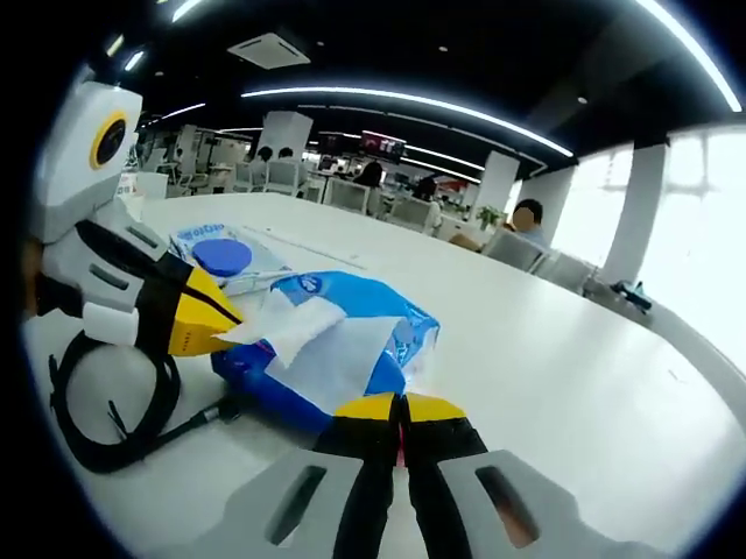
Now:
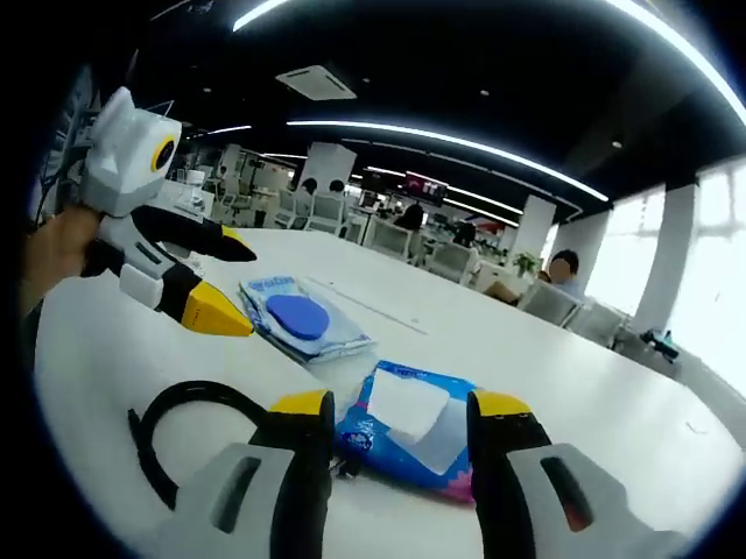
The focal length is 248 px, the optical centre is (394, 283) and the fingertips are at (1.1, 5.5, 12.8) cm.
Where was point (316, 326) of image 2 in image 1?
[236, 263]
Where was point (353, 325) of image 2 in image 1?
[277, 260]
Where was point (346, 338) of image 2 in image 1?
[264, 269]
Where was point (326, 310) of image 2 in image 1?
[251, 248]
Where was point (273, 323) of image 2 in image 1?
[192, 263]
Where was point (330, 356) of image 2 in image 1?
[241, 286]
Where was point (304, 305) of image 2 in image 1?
[230, 247]
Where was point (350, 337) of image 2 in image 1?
[269, 269]
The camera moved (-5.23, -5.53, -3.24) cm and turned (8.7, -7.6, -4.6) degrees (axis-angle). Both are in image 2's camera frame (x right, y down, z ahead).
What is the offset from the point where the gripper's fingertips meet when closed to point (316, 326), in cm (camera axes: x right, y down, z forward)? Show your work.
In image 1: (236, 263)
Lens distortion: too large to triangulate
Estimated depth ≈ 31.1 cm
Right of the camera ≈ -10.3 cm
Down from the camera ≈ 5.7 cm
Offset = (right, down, depth) - fingertips = (-10.3, 5.7, 31.1) - (1.1, 5.5, 12.8) = (-11.4, 0.2, 18.3) cm
Between the fingers? no
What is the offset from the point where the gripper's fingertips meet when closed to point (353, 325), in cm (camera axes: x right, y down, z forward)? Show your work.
In image 1: (277, 260)
Lens distortion: too large to triangulate
Estimated depth ≈ 35.2 cm
Right of the camera ≈ -5.9 cm
Down from the camera ≈ 6.1 cm
Offset = (right, down, depth) - fingertips = (-5.9, 6.1, 35.2) - (1.1, 5.5, 12.8) = (-7.0, 0.6, 22.4) cm
Between the fingers? no
